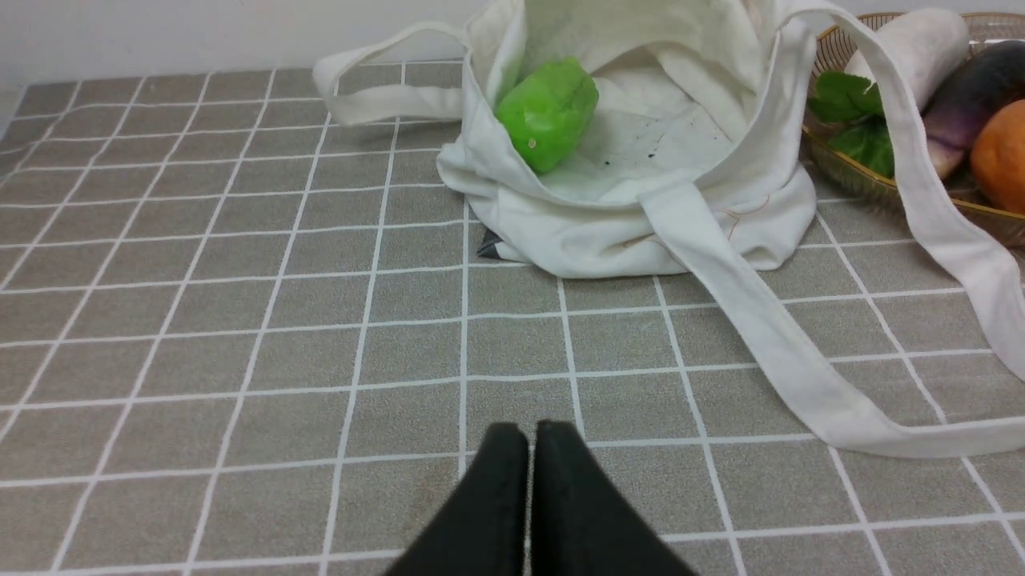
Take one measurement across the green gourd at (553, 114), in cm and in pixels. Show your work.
Actual span ~ 4.3 cm
Opposite edges: (525, 78), (578, 145)
Span in pixels = sqrt((578 - 525)**2 + (145 - 78)**2) = 85 px
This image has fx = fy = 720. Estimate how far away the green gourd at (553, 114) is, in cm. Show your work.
Distance from the camera = focal length * actual span / span in pixels = 720 * 4.3 / 85 = 36.4 cm
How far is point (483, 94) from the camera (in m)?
0.366
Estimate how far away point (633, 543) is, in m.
0.079
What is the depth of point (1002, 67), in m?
0.396
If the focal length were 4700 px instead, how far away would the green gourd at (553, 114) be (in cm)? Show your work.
Distance from the camera = focal length * actual span / span in pixels = 4700 * 4.3 / 85 = 237.8 cm
